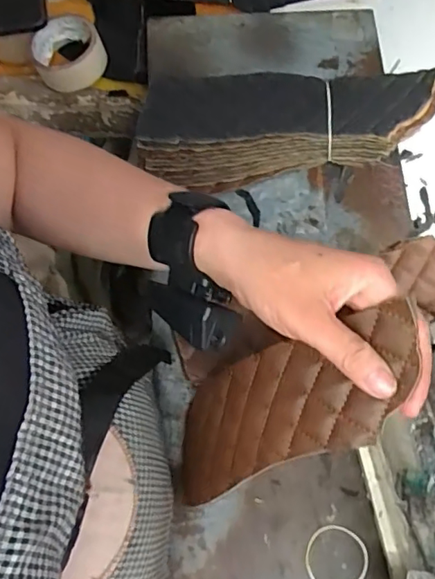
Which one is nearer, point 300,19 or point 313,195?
point 313,195

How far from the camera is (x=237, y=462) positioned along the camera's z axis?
348 millimetres

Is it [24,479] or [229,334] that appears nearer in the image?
[24,479]

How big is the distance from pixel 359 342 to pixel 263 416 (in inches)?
3.43

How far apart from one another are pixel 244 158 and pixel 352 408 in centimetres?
28.7

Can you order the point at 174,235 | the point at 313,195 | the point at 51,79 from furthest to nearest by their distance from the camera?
the point at 51,79 > the point at 313,195 > the point at 174,235

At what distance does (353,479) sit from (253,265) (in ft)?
0.786

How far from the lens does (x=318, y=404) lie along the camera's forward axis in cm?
30.1

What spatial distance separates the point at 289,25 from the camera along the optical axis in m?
0.586

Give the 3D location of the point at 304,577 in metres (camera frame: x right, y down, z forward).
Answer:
(0.068, 0.224, 0.424)

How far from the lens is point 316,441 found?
30.0 centimetres

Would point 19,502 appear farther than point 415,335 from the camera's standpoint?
No

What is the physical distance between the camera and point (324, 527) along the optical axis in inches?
17.08

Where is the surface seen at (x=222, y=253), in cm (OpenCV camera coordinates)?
(0.3, -2.1, 30.6)

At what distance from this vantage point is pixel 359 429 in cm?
28.6

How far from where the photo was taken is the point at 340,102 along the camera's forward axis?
1.656 feet

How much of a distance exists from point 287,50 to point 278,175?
0.160 metres

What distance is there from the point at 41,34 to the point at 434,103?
17.80 inches

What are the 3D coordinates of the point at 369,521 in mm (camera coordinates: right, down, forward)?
(121, 185, 429)

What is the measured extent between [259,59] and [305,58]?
5.1cm

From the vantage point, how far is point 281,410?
317mm

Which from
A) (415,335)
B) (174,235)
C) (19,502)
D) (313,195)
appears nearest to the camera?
(19,502)

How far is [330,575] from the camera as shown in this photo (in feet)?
1.383
